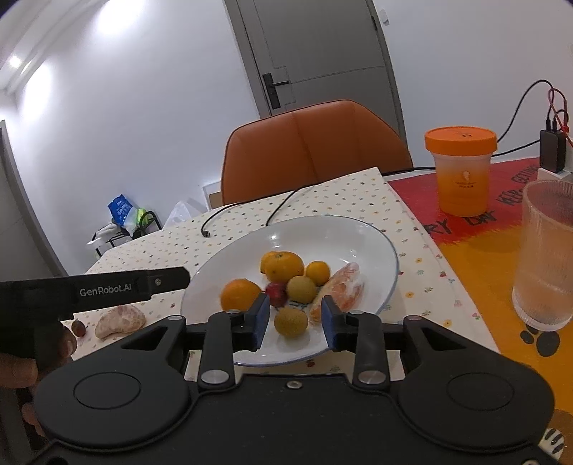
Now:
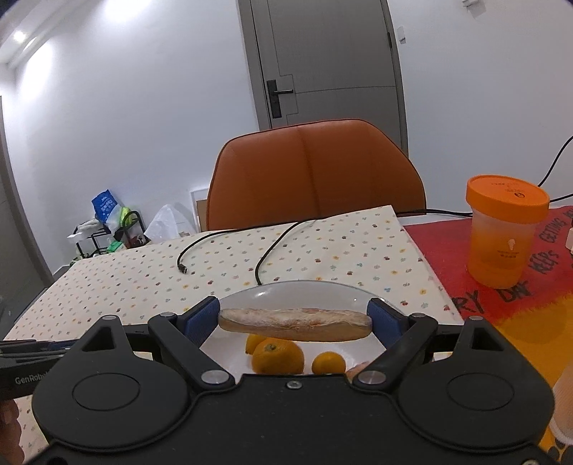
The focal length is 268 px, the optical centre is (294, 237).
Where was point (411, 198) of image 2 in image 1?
[397, 160]
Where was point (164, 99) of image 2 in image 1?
[167, 103]
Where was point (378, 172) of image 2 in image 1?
[366, 143]
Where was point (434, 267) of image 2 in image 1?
[410, 206]
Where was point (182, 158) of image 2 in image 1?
[191, 155]
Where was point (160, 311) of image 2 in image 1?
[190, 264]
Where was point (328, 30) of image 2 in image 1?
[315, 21]
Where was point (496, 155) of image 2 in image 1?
[482, 119]
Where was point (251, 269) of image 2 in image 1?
[263, 224]
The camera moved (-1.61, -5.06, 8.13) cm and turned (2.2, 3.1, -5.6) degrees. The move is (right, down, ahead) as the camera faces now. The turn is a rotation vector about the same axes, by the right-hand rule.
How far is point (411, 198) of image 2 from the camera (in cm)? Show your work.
Same point in image 1: (397, 160)
Lens distortion: too large to triangulate
Estimated depth ≈ 53.7 cm
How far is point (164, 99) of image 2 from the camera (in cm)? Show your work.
Same point in image 1: (167, 103)
Lens distortion: too large to triangulate
Estimated depth ≈ 135.9 cm
